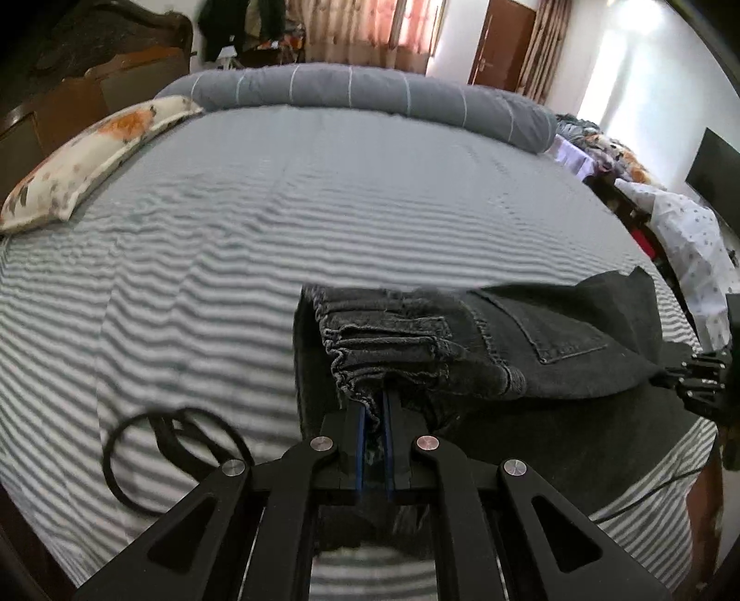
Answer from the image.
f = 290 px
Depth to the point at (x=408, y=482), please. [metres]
0.063
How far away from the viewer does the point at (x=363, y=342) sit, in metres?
0.116
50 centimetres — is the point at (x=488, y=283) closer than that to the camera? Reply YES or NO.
YES
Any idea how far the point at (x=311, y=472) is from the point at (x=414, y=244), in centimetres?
29.3
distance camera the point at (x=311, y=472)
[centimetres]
6.3
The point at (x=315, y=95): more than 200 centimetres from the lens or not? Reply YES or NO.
NO
